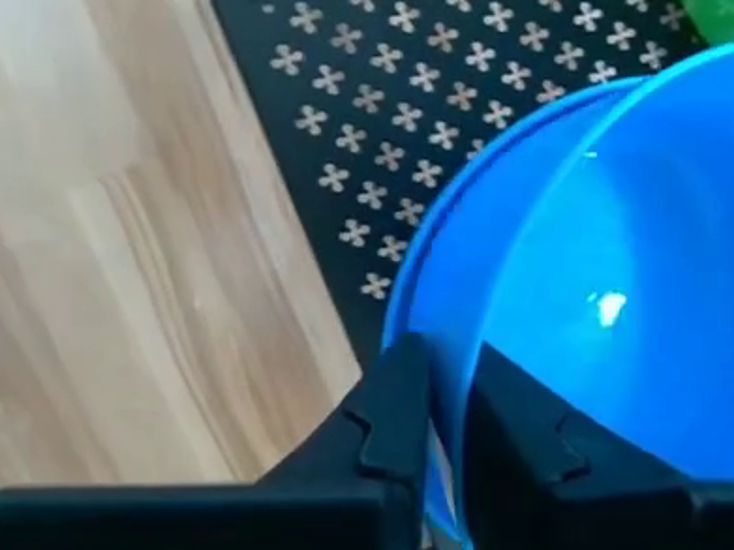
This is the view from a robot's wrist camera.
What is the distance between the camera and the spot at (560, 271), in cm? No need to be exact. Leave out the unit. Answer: 14
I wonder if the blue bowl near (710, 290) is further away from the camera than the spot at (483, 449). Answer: yep
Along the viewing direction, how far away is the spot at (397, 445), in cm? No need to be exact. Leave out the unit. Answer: 7
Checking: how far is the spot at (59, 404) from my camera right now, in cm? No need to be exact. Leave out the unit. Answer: 31
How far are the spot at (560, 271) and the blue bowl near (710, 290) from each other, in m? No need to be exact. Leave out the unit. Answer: 0.04
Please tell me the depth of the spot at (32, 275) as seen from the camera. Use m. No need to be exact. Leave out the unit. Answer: 0.29
